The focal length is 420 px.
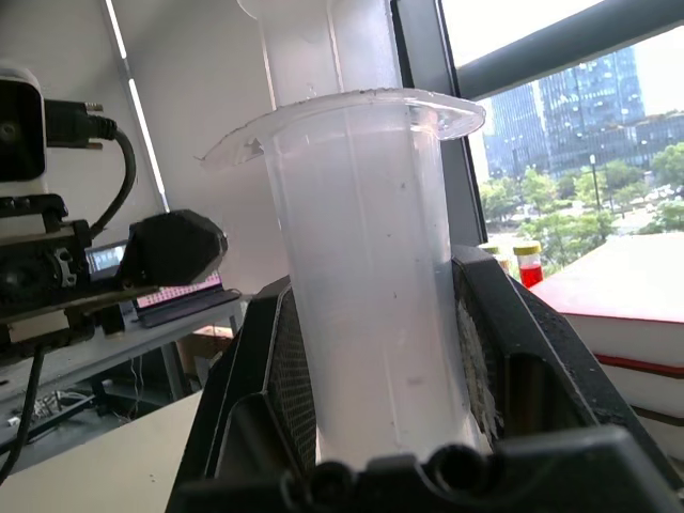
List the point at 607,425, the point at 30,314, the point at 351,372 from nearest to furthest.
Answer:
the point at 607,425 < the point at 351,372 < the point at 30,314

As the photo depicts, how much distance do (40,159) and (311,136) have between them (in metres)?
0.14

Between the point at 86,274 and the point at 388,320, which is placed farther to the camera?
the point at 86,274

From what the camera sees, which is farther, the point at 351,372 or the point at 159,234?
the point at 159,234

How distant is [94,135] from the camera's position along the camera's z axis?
18.1 centimetres

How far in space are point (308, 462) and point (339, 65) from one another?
0.233 feet

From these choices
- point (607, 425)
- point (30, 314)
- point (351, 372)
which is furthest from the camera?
point (30, 314)

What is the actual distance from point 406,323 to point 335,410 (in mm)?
23

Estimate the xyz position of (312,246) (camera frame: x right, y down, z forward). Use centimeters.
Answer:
(-0.5, -0.2, 8.0)

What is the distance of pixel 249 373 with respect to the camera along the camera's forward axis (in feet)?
0.22

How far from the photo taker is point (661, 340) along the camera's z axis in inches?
9.63

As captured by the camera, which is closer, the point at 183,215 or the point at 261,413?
the point at 261,413

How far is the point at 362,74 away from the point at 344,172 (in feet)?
0.07

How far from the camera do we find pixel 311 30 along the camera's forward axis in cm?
7.9

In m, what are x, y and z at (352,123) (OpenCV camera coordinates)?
(0.003, -0.023, 0.073)

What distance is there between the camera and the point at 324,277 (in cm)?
8.0

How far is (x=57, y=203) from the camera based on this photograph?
17.5 cm

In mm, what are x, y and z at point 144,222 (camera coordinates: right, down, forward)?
(-85, -14, 187)

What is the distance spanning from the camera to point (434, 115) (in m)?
0.08

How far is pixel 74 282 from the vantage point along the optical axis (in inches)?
6.86

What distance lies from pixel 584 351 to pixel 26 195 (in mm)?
195

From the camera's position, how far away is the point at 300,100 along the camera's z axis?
74 millimetres
